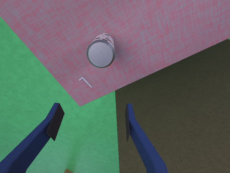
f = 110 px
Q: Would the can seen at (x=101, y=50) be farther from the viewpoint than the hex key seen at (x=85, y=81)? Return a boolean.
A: false
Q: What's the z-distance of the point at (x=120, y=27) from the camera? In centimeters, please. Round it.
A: 31 centimeters
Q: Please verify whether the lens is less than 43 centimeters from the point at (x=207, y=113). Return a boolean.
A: false
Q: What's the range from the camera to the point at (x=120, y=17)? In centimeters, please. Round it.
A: 30 centimeters
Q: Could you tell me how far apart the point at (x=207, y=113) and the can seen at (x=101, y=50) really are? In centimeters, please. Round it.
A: 61 centimeters
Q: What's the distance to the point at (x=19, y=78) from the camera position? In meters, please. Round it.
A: 1.28 meters
